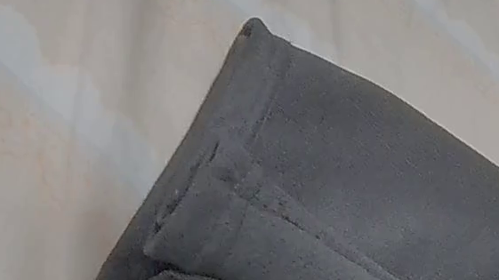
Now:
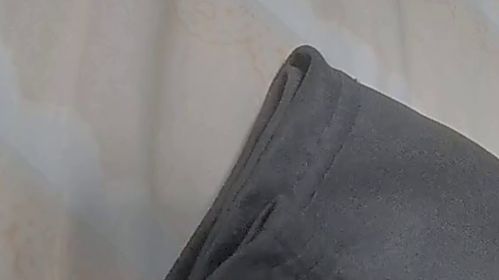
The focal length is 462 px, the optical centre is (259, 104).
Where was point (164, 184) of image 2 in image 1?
[147, 120]
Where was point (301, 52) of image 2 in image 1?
[248, 23]
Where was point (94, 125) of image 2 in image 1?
[96, 80]
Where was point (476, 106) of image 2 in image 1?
[400, 70]
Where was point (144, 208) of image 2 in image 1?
[133, 137]
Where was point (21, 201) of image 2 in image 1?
[46, 131]
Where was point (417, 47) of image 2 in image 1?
[348, 24]
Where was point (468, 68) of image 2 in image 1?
[393, 40]
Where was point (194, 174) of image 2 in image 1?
[169, 114]
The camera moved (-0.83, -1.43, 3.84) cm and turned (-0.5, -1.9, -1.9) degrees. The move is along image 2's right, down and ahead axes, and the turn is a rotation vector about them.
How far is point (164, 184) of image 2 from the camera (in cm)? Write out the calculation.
In image 1: (147, 120)
Lens distortion: small
Without the rotation = (147, 120) rotated by (0.5, 1.9, 1.9) degrees = (163, 112)
Shift in y = 112 - 184 = -72 px
Pixels from centre = 112 - 104 = 8 px
Depth = (focal length * move down - pixels from centre * move ahead) / shift = (462 * (-1.43) - 8 * 3.84) / (-72) = (-660.66 - 30.72) / (-72) = -691.38 / (-72) = 9.6 cm
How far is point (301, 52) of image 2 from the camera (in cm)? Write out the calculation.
In image 1: (248, 23)
Lens distortion: small
Without the rotation = (248, 23) rotated by (0.5, 1.9, 1.9) degrees = (266, 19)
Shift in x = 266 - 301 = -35 px
Pixels from centre = 266 - 259 = 7 px
Depth = (focal length * move right - pixels from centre * move ahead) / shift = (462 * (-0.83) - 7 * 3.84) / (-35) = (-383.46 - 26.88) / (-35) = -410.34 / (-35) = 11.7 cm
